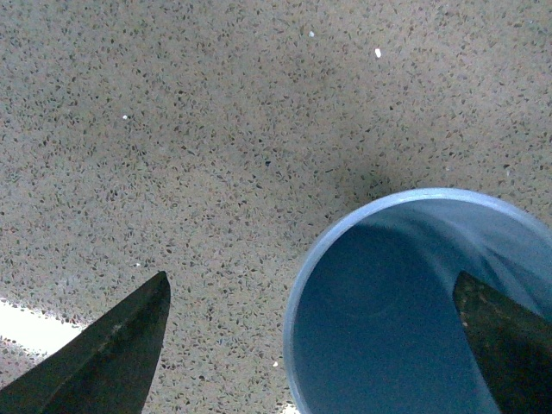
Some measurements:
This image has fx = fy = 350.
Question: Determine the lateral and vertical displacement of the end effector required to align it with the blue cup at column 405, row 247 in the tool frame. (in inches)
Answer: Right: 2.4 in, down: 1.6 in

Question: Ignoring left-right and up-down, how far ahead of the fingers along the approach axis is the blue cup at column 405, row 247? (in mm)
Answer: ~73 mm

